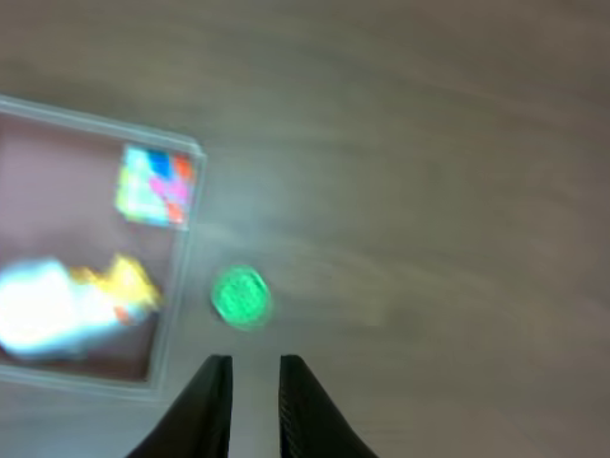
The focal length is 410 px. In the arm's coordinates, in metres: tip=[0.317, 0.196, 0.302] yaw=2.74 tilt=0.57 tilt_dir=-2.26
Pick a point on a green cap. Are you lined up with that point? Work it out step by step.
Green cap: at (240, 294)
Where the gripper would land: (191, 301)
Gap right in the image: about 0.045 m
Gap up in the image: about 0.007 m
Image right, in the arm's axes = (cos(yaw), sin(yaw)) = (cos(2.74), sin(2.74)) = (-0.920, 0.391)
Image up, in the arm's axes = (-sin(yaw), cos(yaw)) = (-0.391, -0.920)
Move = gap right * image right + gap up * image up = 0.045 * (-0.920, 0.391) + 0.007 * (-0.391, -0.920) = (-0.044, 0.011) m
Goal = tip + move = (0.317, 0.196) + (-0.044, 0.011) = (0.273, 0.207) m
Distance to move = sqrt((-0.044)^2 + 0.011^2) = 0.045 m
Lined up (within 0.02 m)? 0.045 >= 0.02, so no
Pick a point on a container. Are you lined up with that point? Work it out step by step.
Container: at (12, 186)
Where the gripper would land: (191, 301)
Gap right in the image: about -0.169 m
Gap up in the image: about 0.107 m
Image right, in the arm's axes = (cos(yaw), sin(yaw)) = (cos(2.74), sin(2.74)) = (-0.920, 0.391)
Image up, in the arm's axes = (-sin(yaw), cos(yaw)) = (-0.391, -0.920)
Move = gap right * image right + gap up * image up = -0.169 * (-0.920, 0.391) + 0.107 * (-0.391, -0.920) = (0.114, -0.165) m
Goal = tip + move = (0.317, 0.196) + (0.114, -0.165) = (0.431, 0.031) m
Distance to move = sqrt(0.114^2 + (-0.165)^2) = 0.201 m
Lined up (within 0.02 m)? 0.201 >= 0.02, so no
